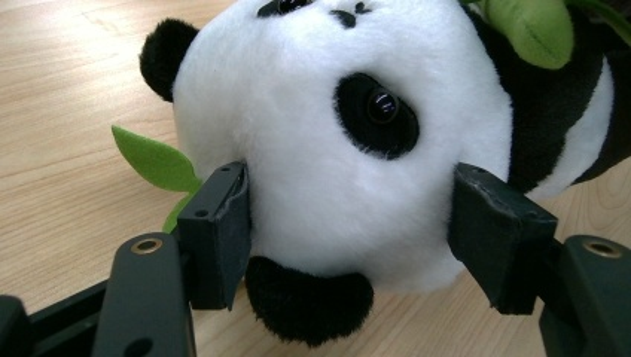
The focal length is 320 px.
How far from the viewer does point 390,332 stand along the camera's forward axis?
0.15 metres

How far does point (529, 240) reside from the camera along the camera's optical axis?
0.212ft

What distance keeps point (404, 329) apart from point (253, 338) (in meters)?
0.07

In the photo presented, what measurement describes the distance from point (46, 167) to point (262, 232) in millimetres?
128

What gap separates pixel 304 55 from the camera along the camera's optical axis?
9.8cm

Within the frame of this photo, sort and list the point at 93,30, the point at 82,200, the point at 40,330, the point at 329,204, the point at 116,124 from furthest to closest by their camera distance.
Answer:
the point at 93,30 → the point at 116,124 → the point at 82,200 → the point at 329,204 → the point at 40,330

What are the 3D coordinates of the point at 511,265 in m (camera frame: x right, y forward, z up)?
(0.041, 0.067, -0.018)

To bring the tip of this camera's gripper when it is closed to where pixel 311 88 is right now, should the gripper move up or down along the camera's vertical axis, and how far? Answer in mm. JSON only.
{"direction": "up", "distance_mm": 29}

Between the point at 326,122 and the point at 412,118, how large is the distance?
2.8 cm

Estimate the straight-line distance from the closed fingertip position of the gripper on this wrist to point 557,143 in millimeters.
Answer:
77

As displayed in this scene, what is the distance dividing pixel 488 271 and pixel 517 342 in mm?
119

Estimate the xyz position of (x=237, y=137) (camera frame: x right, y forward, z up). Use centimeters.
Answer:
(-2.4, 10.1, 1.3)

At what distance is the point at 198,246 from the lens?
0.227 feet

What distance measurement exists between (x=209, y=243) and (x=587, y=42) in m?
0.13

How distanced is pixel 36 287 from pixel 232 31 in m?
0.12

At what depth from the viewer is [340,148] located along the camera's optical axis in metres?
0.10

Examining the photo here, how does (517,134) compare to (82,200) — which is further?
(82,200)

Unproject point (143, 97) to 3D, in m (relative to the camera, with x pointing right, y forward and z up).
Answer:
(-0.102, 0.191, 0.048)

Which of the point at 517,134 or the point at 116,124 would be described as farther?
the point at 116,124

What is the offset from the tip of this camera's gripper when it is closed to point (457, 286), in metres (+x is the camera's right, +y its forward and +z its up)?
(0.065, 0.057, -0.055)

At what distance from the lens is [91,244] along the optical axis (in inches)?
5.39

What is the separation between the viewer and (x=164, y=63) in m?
0.13

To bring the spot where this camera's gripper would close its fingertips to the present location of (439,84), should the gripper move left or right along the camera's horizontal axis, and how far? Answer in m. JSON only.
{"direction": "right", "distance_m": 0.029}

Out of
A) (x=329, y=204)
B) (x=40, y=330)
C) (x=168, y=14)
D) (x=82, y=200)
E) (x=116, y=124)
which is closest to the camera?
(x=40, y=330)

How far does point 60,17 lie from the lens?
0.700ft

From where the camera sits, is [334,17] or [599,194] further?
[599,194]

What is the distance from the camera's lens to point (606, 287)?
0.05m
